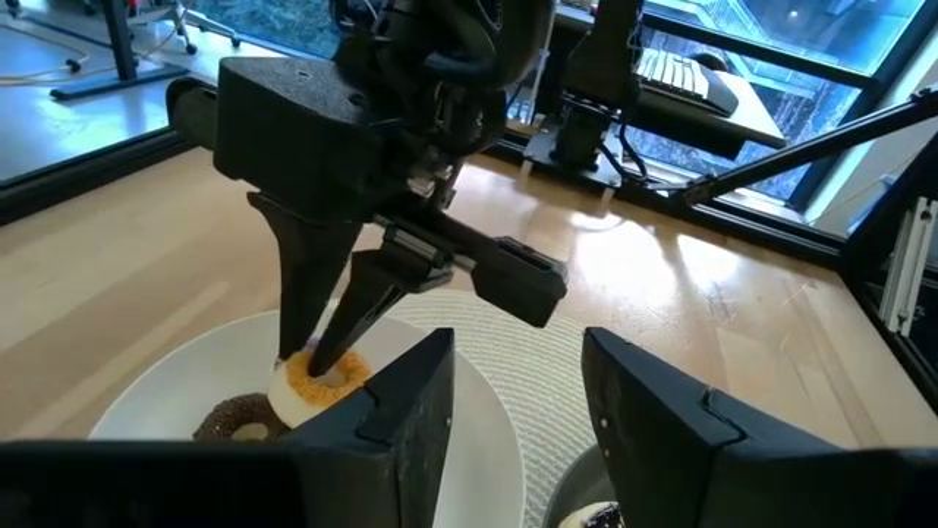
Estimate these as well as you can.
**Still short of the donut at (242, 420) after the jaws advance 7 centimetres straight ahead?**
Yes

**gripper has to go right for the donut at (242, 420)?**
No

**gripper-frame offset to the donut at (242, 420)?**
Left by 11.7 centimetres, down by 8.4 centimetres, forward by 8.4 centimetres

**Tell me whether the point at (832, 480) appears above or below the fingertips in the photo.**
Below

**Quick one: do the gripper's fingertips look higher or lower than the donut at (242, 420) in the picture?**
Higher

